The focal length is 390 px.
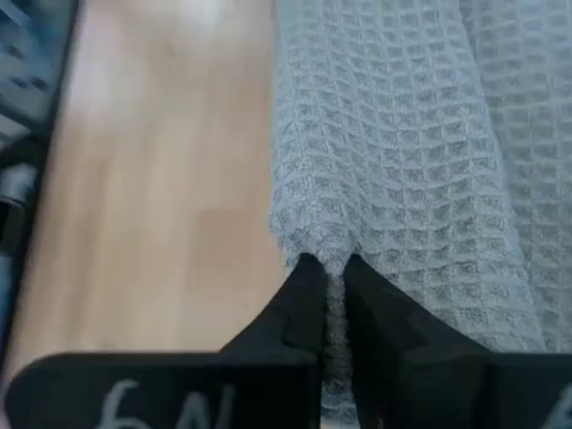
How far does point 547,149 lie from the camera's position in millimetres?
118

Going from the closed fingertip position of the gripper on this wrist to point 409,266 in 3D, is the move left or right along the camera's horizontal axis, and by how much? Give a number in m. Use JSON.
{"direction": "right", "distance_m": 0.020}

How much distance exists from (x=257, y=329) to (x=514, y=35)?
0.436 ft

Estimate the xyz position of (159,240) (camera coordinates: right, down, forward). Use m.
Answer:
(-0.075, 0.015, 0.232)

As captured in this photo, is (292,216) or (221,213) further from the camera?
(221,213)

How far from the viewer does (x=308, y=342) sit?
2.43 inches

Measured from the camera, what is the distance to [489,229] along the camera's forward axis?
0.342ft

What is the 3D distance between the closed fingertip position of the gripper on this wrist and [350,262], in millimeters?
12

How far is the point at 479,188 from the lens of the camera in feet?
0.35

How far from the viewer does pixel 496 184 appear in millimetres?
107

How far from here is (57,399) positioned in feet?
0.12

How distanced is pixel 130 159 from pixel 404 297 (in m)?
0.24

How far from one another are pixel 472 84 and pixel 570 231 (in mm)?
54

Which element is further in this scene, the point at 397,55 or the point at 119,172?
the point at 119,172

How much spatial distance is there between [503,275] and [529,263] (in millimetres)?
17

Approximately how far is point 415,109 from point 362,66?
0.02 metres

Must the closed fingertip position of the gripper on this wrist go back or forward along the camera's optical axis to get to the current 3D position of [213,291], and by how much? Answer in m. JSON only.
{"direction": "forward", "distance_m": 0.089}

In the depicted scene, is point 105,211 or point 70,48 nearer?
point 105,211

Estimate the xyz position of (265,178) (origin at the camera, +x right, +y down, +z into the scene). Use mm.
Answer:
(-10, -18, 193)

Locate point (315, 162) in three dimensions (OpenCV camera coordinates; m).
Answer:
(0.008, -0.014, 0.108)

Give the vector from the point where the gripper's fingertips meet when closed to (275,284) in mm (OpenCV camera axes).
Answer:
(-18, 13, 68)

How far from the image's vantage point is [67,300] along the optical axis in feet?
0.91

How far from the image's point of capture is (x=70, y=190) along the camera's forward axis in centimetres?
30.8

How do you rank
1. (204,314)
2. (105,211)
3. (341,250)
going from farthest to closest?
1. (105,211)
2. (204,314)
3. (341,250)

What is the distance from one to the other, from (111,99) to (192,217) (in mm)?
146

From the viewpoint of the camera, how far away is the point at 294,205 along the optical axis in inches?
4.04

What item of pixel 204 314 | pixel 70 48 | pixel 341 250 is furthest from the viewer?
pixel 70 48
